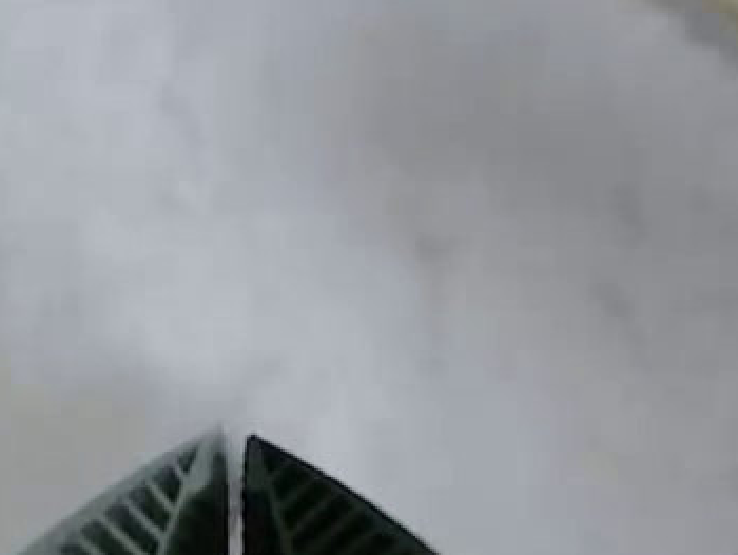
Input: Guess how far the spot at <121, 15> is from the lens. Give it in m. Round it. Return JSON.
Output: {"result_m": 0.16}
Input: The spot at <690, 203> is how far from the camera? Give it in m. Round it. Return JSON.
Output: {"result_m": 0.14}
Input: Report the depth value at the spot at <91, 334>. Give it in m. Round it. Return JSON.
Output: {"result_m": 0.15}
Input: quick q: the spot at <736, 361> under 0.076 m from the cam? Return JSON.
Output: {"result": false}
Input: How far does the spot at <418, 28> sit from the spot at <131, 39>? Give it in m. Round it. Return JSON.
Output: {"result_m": 0.05}
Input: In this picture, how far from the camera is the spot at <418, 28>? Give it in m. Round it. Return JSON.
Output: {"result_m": 0.15}
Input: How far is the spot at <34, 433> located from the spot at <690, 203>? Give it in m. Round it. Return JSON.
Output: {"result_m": 0.11}
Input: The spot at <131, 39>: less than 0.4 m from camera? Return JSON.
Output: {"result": true}
